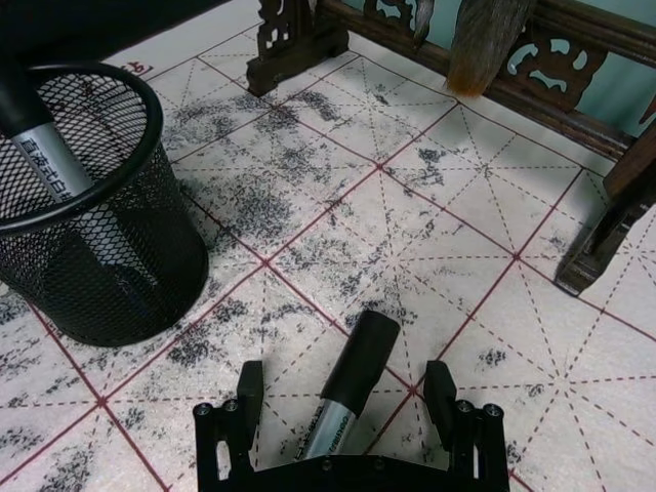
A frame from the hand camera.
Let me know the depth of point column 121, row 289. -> about 16.1 centimetres
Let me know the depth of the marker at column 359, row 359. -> about 17.2 centimetres
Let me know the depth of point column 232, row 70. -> about 32.2 centimetres
